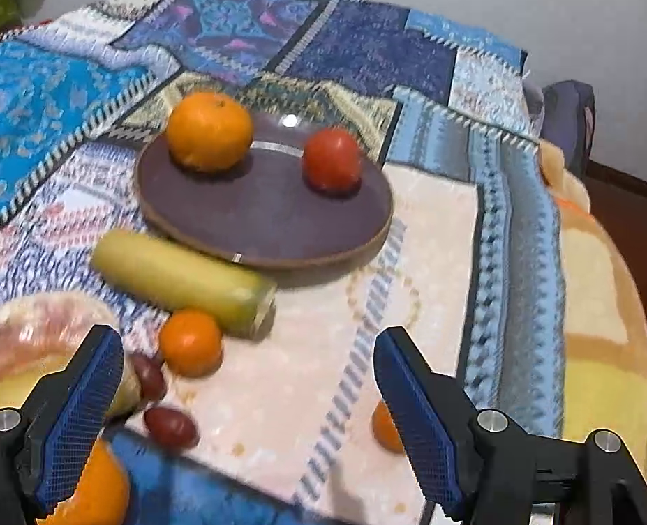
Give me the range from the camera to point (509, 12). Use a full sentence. Point (509, 12) is at a depth of 116.8 centimeters.
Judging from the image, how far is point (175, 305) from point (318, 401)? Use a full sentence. The distance separating point (175, 305) and point (318, 401) is roughly 9.8 centimeters.
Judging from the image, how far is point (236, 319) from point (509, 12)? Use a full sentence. Point (236, 319) and point (509, 12) are 143.6 centimeters apart.
